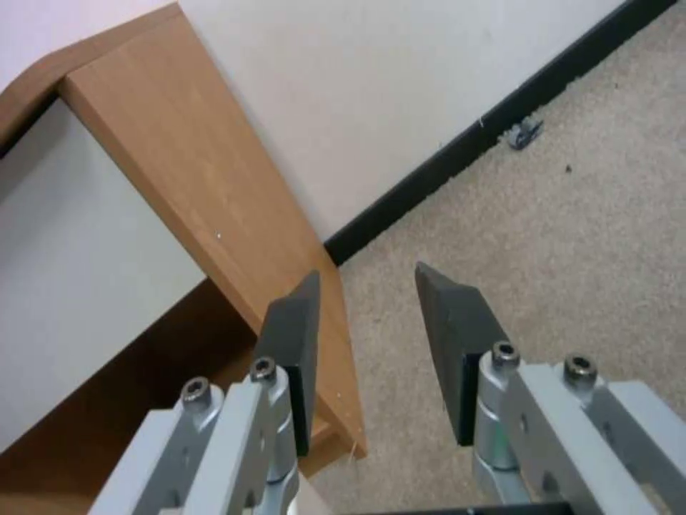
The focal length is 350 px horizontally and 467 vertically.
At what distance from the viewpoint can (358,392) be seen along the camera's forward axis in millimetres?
529

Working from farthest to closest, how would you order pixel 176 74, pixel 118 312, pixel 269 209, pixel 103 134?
pixel 269 209 > pixel 176 74 > pixel 118 312 > pixel 103 134

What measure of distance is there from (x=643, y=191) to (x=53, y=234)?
2.214ft

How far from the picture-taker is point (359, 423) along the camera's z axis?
485 mm

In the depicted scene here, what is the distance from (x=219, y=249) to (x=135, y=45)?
0.18 m

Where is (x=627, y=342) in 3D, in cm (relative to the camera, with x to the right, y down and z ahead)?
(31.1, 7.0, 37.5)

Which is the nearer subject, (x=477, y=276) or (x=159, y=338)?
(x=477, y=276)

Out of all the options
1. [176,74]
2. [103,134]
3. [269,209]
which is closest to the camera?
[103,134]

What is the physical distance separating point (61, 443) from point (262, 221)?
1.271 feet

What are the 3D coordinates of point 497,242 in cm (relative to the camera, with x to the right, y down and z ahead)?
(24.3, -1.8, 54.6)

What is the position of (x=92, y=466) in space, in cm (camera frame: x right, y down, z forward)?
(-38.7, 24.1, 52.6)

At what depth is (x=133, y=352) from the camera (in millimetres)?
690

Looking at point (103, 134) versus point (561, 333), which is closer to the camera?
point (103, 134)

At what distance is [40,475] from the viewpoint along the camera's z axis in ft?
1.52

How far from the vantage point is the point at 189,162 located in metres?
0.36

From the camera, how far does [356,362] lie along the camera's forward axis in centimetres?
56.5

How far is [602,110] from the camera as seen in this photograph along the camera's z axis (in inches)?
22.91

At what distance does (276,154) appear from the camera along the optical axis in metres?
0.62

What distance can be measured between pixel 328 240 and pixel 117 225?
0.44 meters

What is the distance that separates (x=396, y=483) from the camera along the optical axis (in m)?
0.43

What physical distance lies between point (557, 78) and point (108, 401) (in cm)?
92.6

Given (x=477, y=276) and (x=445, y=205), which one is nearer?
(x=477, y=276)

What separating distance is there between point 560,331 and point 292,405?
1.423 feet
